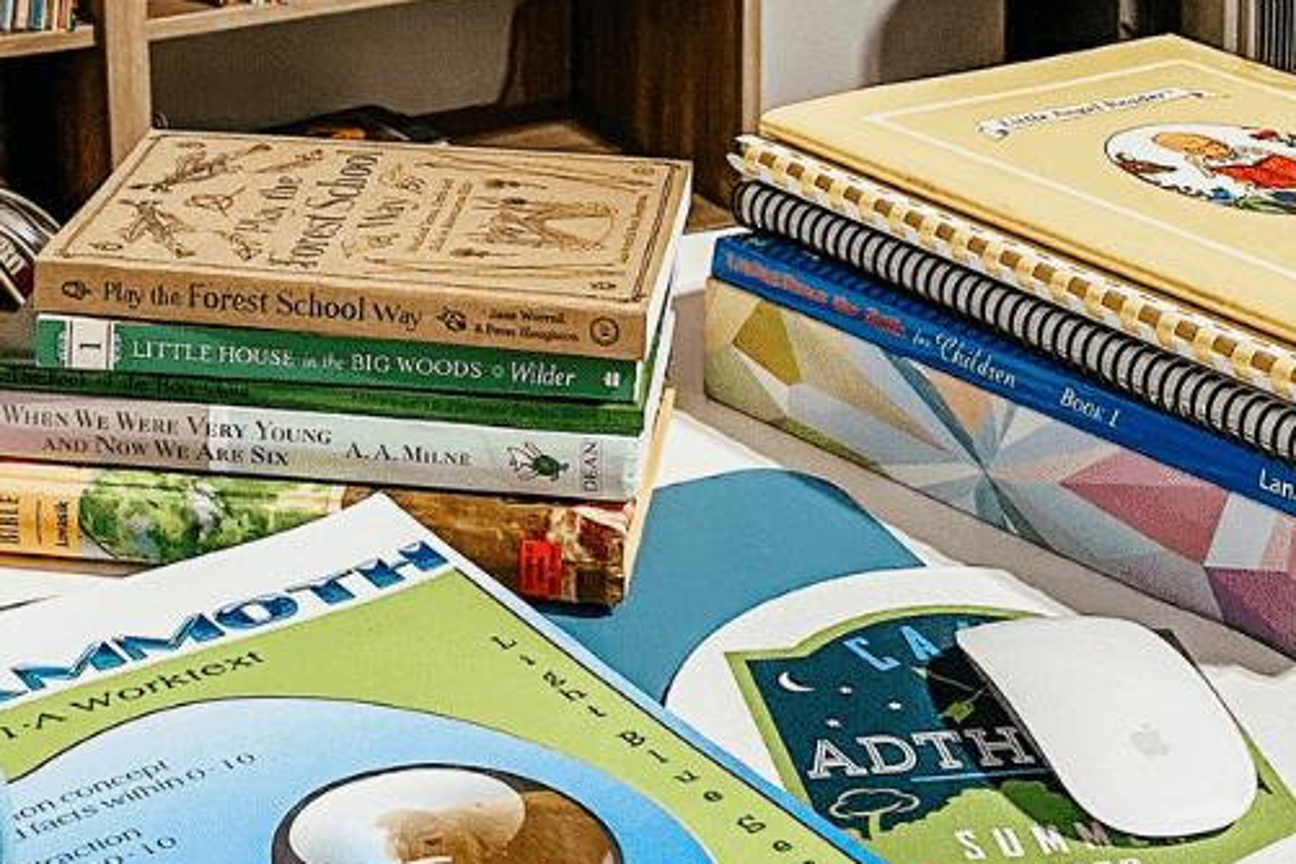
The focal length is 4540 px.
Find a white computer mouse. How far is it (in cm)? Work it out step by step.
Pixel: (1121, 720)
Endpoints: (986, 622), (1242, 810)
Apparent span = sqrt((1242 - 986)**2 + (810 - 622)**2) = 318 px
Physical span ~ 8.1 cm
Depth = focal length * physical span / apparent span = 4540 * 8.1 / 318 = 115.6 cm
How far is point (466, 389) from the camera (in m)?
1.276
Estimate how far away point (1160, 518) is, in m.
1.268
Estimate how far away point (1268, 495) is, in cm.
123.4
